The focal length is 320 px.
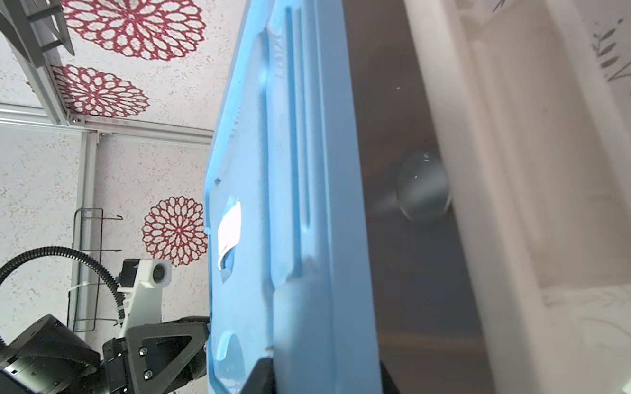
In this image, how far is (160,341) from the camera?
0.33m

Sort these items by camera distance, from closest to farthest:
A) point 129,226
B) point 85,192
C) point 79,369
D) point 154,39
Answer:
point 79,369 → point 154,39 → point 85,192 → point 129,226

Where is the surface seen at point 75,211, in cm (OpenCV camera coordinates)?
(-53.6, 3.1, 71.8)

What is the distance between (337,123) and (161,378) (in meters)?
0.34

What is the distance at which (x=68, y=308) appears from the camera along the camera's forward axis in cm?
67.6

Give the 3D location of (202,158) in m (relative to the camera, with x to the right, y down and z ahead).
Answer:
(-0.316, -0.102, 0.896)

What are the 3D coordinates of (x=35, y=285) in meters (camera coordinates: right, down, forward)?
(-0.588, 0.175, 0.678)

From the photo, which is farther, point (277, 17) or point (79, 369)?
point (79, 369)

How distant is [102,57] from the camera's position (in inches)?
22.29

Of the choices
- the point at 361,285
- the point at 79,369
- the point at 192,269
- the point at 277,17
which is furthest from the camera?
the point at 192,269

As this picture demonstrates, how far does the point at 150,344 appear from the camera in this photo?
0.32 metres

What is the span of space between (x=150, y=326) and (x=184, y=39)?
0.43 metres

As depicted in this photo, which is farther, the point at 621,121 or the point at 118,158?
the point at 118,158

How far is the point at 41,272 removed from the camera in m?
0.69

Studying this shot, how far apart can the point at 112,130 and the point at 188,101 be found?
216 mm

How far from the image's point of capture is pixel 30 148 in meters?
0.71

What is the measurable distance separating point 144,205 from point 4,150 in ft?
0.94

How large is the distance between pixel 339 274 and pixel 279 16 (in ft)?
0.26

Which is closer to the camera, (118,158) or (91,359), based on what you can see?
(91,359)

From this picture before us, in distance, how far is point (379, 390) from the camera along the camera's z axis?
68 millimetres

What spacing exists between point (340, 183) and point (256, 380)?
2.04 inches

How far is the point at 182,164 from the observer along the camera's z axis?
86.9cm

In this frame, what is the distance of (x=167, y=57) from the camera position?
581mm
